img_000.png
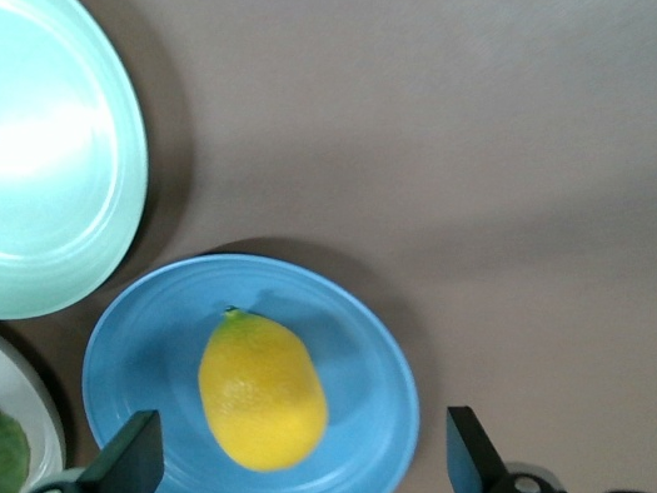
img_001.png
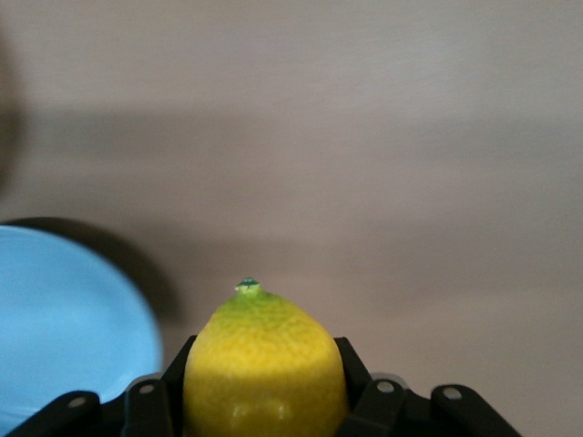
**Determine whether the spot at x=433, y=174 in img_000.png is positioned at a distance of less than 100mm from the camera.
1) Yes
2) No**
2

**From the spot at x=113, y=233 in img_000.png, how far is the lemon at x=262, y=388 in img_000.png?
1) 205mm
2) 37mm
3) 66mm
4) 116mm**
4

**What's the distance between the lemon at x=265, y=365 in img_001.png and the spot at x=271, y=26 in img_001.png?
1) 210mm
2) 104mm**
1

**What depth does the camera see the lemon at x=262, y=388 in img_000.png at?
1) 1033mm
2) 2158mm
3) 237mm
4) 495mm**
3

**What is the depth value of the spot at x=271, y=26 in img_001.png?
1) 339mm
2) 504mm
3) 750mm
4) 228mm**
4

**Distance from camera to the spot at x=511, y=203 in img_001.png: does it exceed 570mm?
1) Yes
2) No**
2

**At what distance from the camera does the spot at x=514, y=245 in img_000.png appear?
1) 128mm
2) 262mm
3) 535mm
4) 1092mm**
2

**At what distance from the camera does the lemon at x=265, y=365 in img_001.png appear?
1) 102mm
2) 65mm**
1

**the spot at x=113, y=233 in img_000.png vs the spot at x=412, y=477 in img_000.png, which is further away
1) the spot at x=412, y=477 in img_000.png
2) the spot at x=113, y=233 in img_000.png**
1

